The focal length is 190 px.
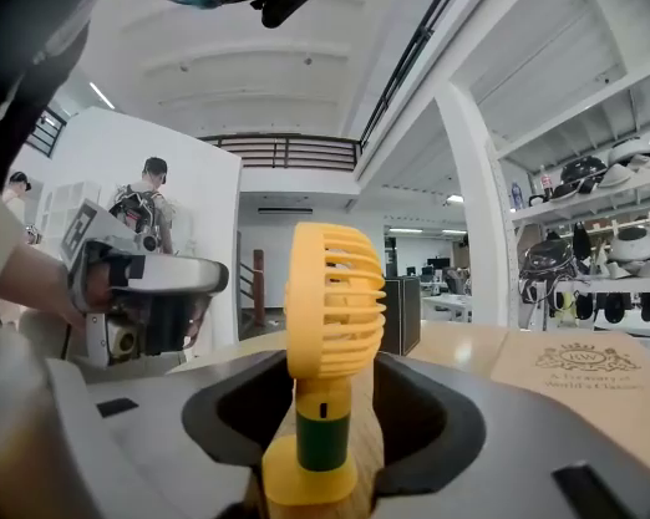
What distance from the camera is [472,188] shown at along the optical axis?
40.12 inches

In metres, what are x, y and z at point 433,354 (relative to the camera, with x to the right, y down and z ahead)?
(0.162, 0.141, 0.238)

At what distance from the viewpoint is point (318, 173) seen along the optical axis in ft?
10.997

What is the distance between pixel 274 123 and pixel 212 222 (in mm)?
5710

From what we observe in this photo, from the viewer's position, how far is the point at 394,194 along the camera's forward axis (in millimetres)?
3596

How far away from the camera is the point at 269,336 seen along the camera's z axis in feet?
1.221

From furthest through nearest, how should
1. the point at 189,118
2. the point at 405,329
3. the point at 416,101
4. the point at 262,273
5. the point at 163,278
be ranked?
the point at 189,118, the point at 262,273, the point at 416,101, the point at 405,329, the point at 163,278

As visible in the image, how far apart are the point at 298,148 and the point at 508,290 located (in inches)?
152.55

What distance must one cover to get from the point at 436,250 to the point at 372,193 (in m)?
3.040

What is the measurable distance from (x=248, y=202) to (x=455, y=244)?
5.943 metres

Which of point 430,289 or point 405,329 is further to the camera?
point 430,289

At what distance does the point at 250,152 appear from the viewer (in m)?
3.295

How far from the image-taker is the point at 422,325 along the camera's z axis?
0.401 metres

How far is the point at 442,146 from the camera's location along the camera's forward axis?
2.142m

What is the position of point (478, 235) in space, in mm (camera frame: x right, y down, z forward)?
(989, -160, 1006)

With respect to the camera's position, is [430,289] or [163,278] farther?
[430,289]

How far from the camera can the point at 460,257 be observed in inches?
196.72
